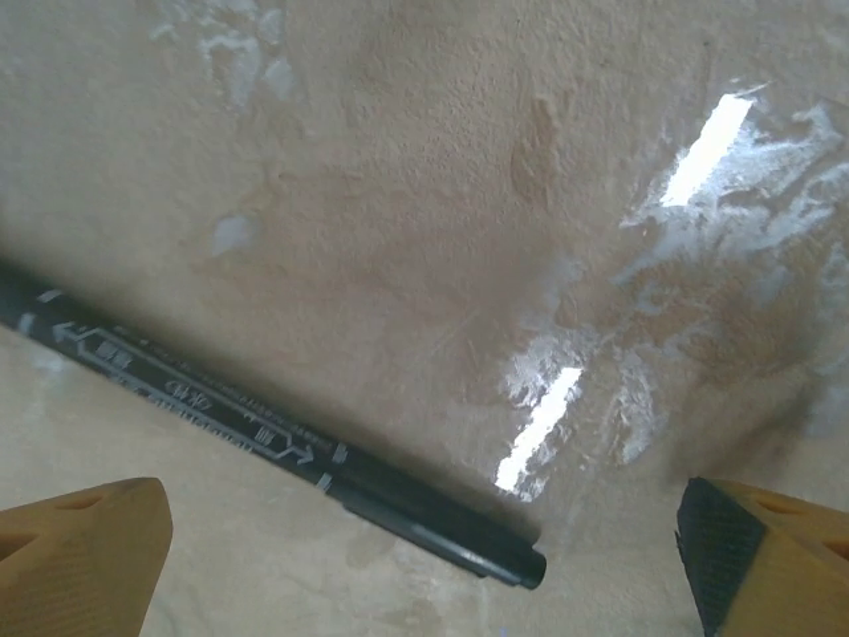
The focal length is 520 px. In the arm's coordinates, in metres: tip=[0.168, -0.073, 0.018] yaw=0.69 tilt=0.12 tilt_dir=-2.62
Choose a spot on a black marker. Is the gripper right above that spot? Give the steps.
Black marker: at (265, 438)
Spot straight below the gripper: (429, 480)
Gap right in the image: about -0.029 m
Gap up in the image: about 0.011 m
Image right, in the arm's axes = (cos(yaw), sin(yaw)) = (cos(0.69), sin(0.69)) = (0.771, 0.637)
Image up, in the arm's axes = (-sin(yaw), cos(yaw)) = (-0.637, 0.771)
Move = gap right * image right + gap up * image up = -0.029 * (0.771, 0.637) + 0.011 * (-0.637, 0.771) = (-0.029, -0.010) m
New position = tip + move = (0.168, -0.073) + (-0.029, -0.010) = (0.139, -0.083) m
Distance to move = sqrt((-0.029)^2 + (-0.010)^2) = 0.031 m
Lined up (within 0.02 m)? 0.031 >= 0.02, so no
